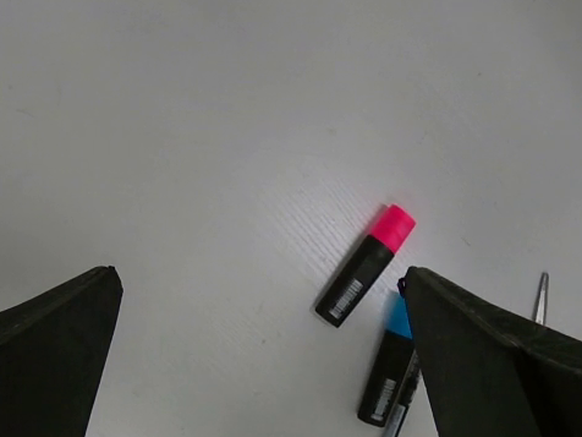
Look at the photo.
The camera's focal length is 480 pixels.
width of the pink-black marker at (369, 260) in scene (millimetres) ... 26
est. length of the pink-black marker at (369, 260) (millimetres) ... 104
the pink-black marker at (369, 260) camera range (millimetres) ... 365
the blue-black marker at (396, 347) distance to camera (millimetres) ... 370
